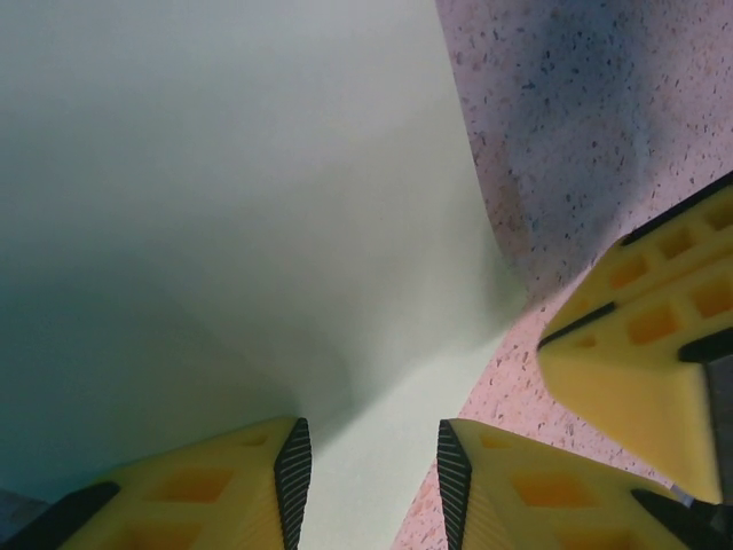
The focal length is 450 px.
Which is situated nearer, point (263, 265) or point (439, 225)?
point (263, 265)

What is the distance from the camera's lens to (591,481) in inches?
2.51

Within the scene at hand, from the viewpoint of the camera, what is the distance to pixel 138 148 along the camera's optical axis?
6.9cm

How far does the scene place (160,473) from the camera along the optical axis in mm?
67

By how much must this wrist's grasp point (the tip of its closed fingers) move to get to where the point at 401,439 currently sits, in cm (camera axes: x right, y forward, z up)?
(0.8, 1.9, -0.7)

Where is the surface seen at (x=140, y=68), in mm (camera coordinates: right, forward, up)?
(-35, 68, 32)

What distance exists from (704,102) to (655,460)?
165mm

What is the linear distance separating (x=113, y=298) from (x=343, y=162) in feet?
0.160

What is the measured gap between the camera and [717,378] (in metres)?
0.075

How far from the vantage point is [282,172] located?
0.084 m

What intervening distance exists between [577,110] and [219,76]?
109 mm

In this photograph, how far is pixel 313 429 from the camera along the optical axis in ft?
0.316

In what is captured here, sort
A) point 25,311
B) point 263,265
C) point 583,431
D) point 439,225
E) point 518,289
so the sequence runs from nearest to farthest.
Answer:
point 25,311
point 263,265
point 439,225
point 518,289
point 583,431

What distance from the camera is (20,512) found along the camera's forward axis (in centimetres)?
6.8

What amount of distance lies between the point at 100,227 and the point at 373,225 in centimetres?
5.2

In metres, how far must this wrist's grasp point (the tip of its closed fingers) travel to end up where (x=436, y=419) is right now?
0.031

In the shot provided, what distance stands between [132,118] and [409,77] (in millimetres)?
57

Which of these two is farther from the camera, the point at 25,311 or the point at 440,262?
the point at 440,262

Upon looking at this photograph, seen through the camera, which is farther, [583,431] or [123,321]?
[583,431]

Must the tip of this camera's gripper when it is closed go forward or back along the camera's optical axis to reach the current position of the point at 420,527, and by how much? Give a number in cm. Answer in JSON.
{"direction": "forward", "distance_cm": 2.8}

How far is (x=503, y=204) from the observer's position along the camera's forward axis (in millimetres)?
121

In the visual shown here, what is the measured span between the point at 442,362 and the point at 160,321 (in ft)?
0.230

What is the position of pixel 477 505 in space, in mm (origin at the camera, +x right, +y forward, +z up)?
(17, 66, -35)

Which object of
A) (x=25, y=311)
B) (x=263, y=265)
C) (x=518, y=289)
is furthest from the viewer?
(x=518, y=289)

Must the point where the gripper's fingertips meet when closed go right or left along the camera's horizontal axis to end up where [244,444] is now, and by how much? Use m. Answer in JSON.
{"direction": "left", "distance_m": 0.022}

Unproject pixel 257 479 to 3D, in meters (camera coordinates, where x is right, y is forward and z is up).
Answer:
(-0.016, 0.066, -0.030)

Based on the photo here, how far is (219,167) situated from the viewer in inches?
3.03
